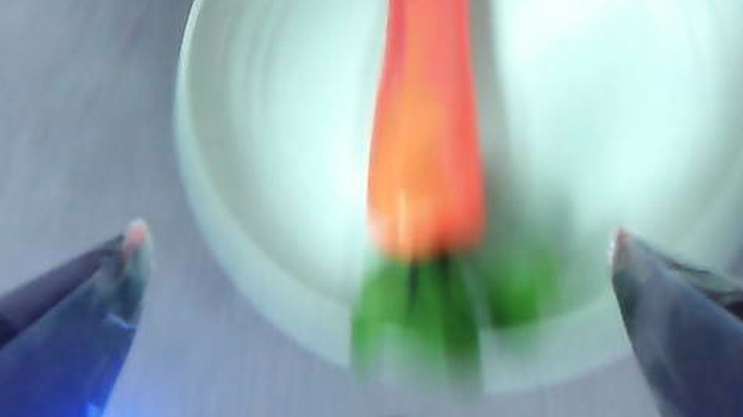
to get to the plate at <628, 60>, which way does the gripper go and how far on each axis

It's 85 millimetres right, 3 millimetres up and 115 millimetres forward.

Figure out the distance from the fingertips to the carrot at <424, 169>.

Estimated at 81 millimetres.

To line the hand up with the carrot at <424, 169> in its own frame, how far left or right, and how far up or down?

The alignment correction needed for the carrot at <424, 169> in the gripper's frame is 13 millimetres right and 21 millimetres down.

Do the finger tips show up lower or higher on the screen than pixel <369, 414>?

The finger tips are higher in the photo.

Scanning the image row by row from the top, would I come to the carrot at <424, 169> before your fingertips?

Yes.

